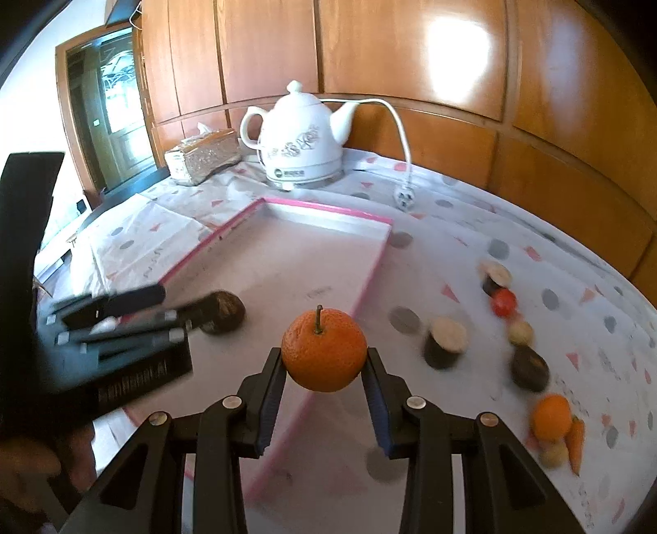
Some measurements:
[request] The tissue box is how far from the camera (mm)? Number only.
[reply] 478
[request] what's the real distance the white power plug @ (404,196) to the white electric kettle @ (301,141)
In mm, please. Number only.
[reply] 187
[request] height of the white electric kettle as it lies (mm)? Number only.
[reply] 156
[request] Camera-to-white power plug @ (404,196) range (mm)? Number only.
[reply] 354
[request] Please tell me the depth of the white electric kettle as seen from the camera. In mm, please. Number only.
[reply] 361
